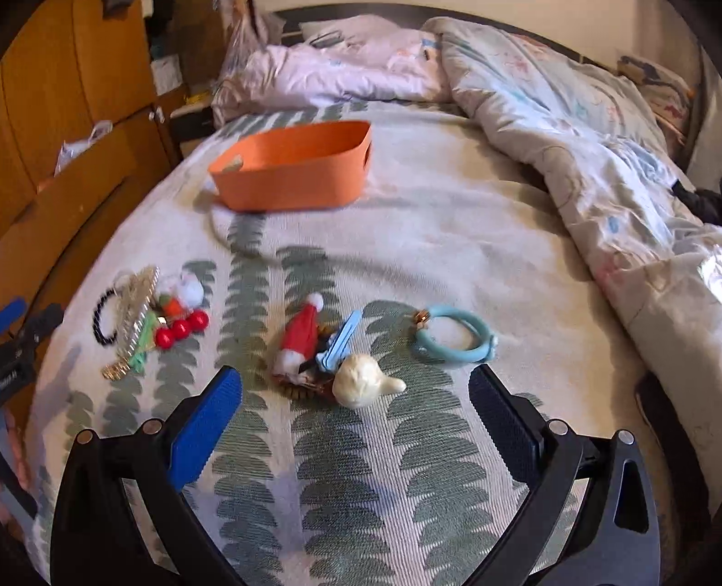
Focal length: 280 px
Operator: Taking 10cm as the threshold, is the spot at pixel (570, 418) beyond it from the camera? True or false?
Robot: True.
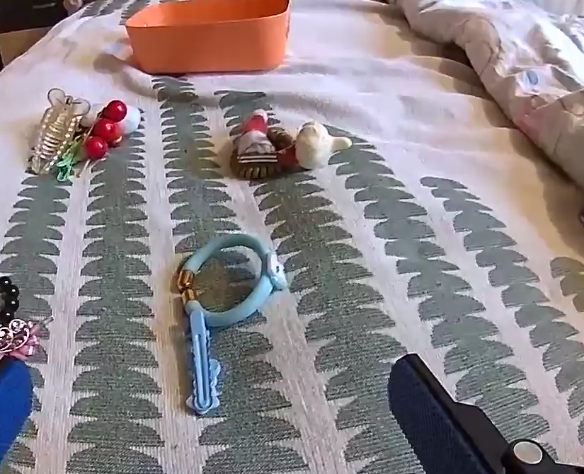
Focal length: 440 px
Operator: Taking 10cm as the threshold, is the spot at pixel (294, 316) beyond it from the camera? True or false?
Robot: True.
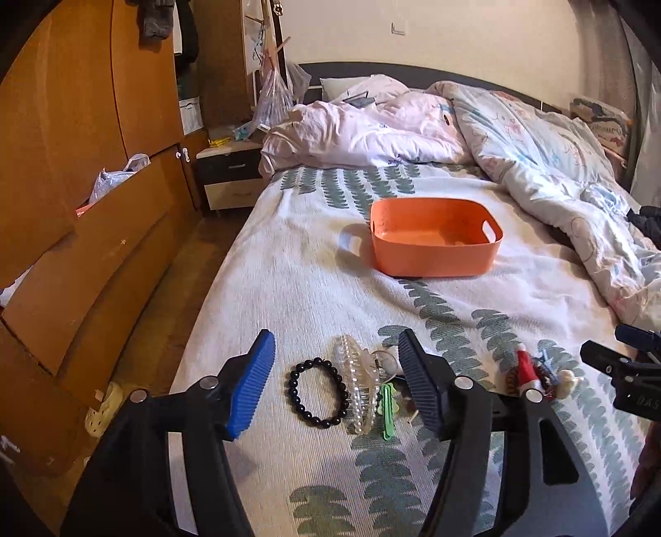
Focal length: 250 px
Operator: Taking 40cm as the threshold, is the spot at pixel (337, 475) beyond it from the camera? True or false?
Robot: False.
